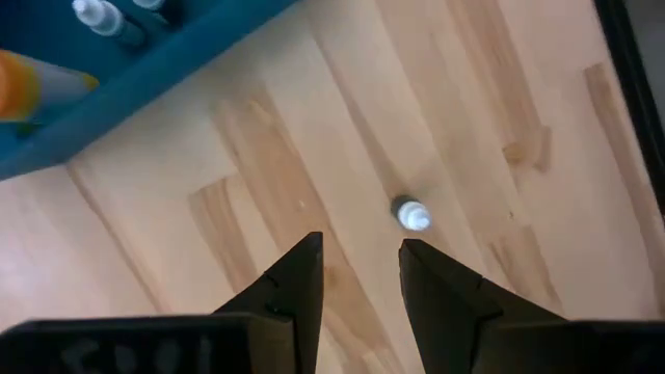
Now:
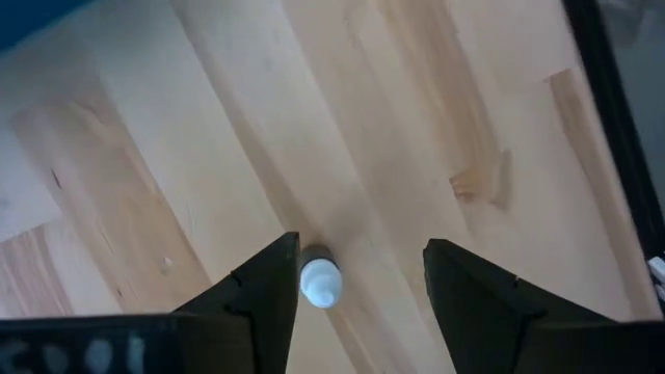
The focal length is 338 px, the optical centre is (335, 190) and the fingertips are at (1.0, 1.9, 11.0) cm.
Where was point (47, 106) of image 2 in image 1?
[228, 100]
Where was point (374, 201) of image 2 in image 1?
[446, 164]
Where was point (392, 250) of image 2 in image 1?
[457, 199]
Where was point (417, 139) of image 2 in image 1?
[478, 119]
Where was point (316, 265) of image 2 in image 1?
[411, 204]
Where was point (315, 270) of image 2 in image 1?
[411, 207]
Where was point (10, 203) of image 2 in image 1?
[206, 163]
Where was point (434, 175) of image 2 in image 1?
[491, 145]
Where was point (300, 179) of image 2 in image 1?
[394, 149]
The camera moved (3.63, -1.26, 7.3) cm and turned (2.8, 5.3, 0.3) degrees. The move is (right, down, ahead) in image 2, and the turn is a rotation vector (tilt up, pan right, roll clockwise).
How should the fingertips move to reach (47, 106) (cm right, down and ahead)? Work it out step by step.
Match in image 1: (228, 100)
Lens distortion: small
Corrected for the turn = (228, 100) rotated by (-2.8, -5.3, -0.3) degrees = (194, 115)
Shift in x = 194 - 47 = 147 px
Pixels from centre = 194 - 335 = -141 px
Depth = (focal length * move right - pixels from centre * move ahead) / shift = (338 * 3.63 - (-141) * 7.3) / 147 = (1226.94 - (-1029.3)) / 147 = 2256.24 / 147 = 15.3 cm
Right of the camera ≈ -13.2 cm
Down from the camera ≈ -3.9 cm
Offset = (right, down, depth) - fingertips = (-13.2, -3.9, 15.3) - (1.0, 1.9, 11.0) = (-14.2, -5.8, 4.3) cm
If I closed now, would that point be between the fingertips? no
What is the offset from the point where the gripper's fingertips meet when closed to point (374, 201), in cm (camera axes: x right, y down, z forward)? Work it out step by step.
Match in image 1: (446, 164)
Lens distortion: small
Corrected for the turn = (446, 164) rotated by (-2.8, -5.3, -0.3) degrees = (412, 181)
Shift in x = 412 - 374 = 38 px
Pixels from centre = 412 - 335 = 77 px
Depth = (focal length * move right - pixels from centre * move ahead) / shift = (338 * 3.63 - 77 * 7.3) / 38 = (1226.94 - 562.1) / 38 = 664.84 / 38 = 17.5 cm
Right of the camera = (x - centre x) * depth / focal length = (374 - 335) * 17.5 / 338 = 2.0 cm
Down from the camera = (y - centre y) * depth / focal length = (201 - 190) * 17.5 / 338 = 0.6 cm
Offset = (right, down, depth) - fingertips = (2.0, 0.6, 17.5) - (1.0, 1.9, 11.0) = (1.0, -1.3, 6.5) cm
If I closed now, would that point be between the fingertips? no
